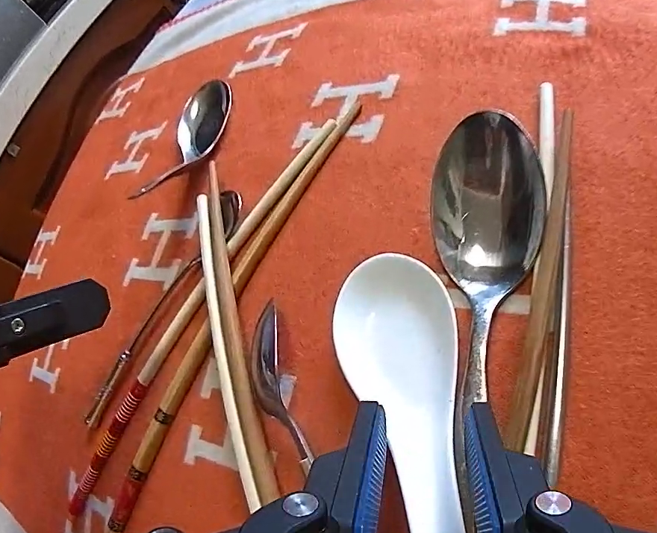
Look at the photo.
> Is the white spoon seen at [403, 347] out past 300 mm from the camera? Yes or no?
no
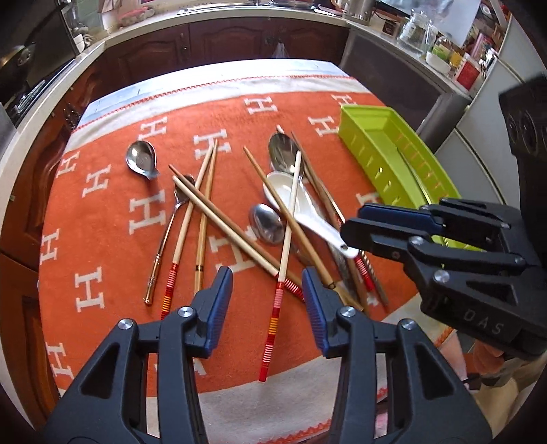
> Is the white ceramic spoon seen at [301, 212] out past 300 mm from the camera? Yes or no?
no
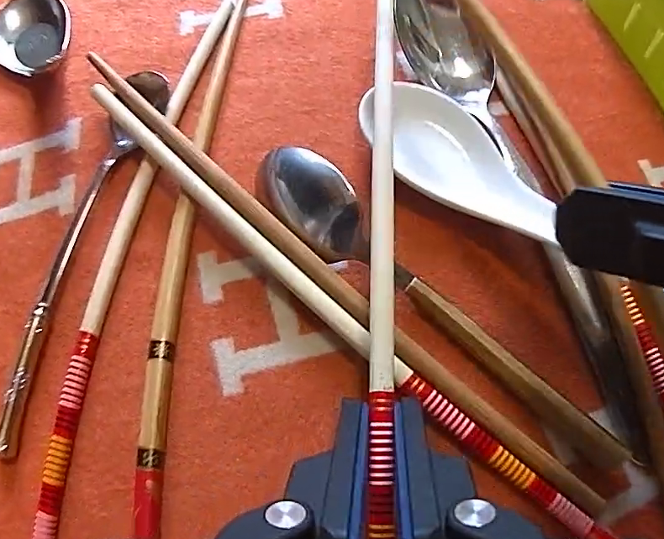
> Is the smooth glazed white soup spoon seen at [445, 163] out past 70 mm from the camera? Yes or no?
yes
